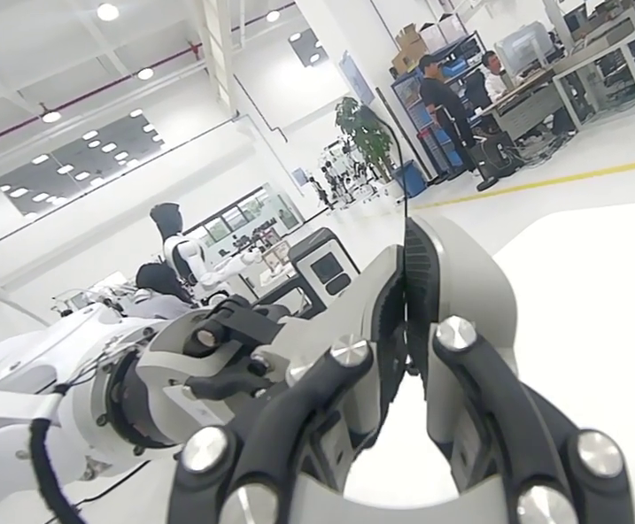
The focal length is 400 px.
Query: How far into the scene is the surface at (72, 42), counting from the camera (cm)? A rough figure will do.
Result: About 605 centimeters.
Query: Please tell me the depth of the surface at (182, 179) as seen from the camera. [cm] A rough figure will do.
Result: Looks like 688 centimeters.
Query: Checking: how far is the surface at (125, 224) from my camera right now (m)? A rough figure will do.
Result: Roughly 6.78 meters.
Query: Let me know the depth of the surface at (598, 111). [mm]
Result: Around 3522 millimeters.
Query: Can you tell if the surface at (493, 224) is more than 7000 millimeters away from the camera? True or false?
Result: False.
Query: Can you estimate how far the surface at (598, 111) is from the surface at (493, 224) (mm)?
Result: That's roughly 2088 millimeters.
